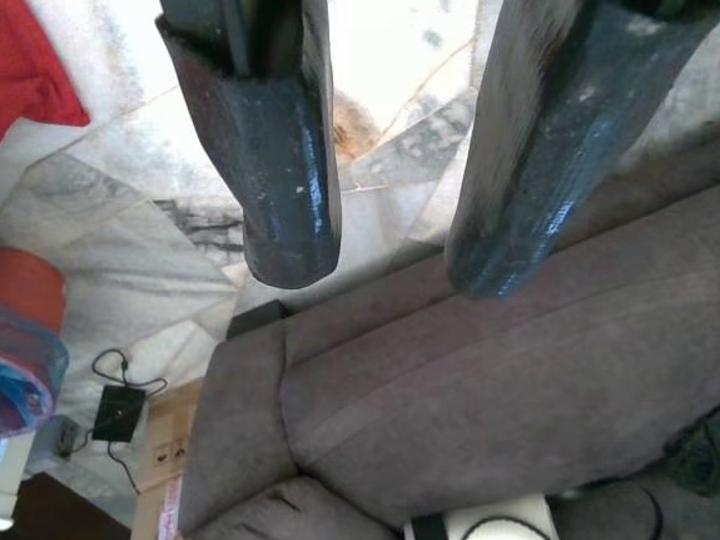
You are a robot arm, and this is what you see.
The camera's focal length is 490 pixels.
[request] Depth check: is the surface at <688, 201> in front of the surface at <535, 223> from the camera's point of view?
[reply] no
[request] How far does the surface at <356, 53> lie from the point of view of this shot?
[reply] roughly 75.9 centimeters
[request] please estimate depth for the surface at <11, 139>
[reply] roughly 77.1 centimeters
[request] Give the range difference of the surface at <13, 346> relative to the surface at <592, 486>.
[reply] roughly -18.3 centimeters
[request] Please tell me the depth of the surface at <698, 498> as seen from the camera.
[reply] roughly 92.7 centimeters
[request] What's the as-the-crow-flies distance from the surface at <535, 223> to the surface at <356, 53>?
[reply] roughly 75.9 centimeters
